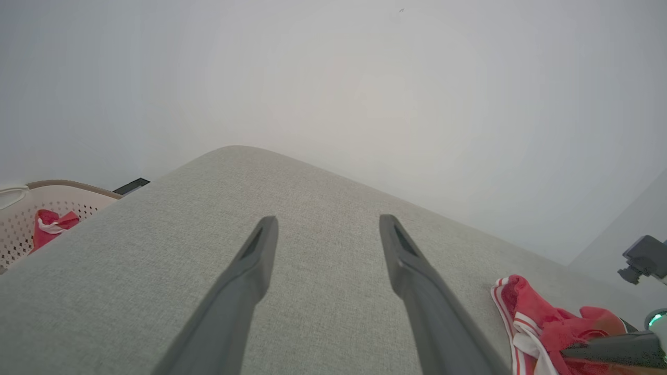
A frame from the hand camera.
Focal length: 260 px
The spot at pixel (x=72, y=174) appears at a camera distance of 24.5 in.
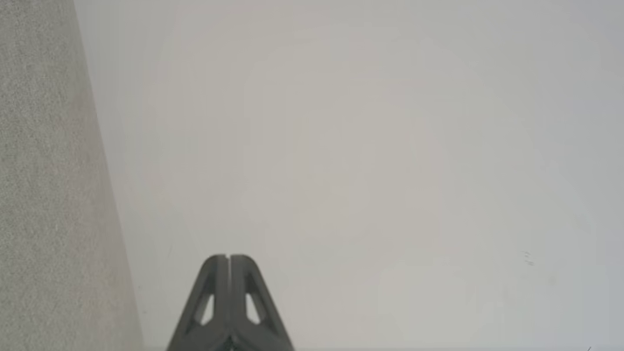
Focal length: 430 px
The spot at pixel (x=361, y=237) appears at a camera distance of 25.6 in.
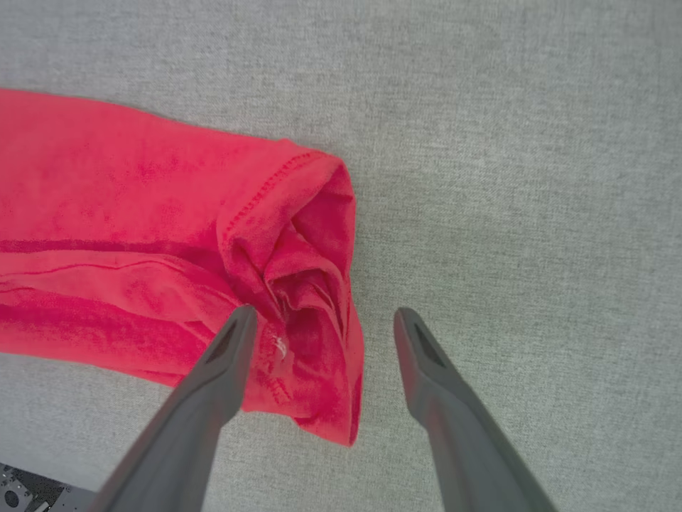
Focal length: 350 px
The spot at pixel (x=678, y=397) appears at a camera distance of 6.0 in.
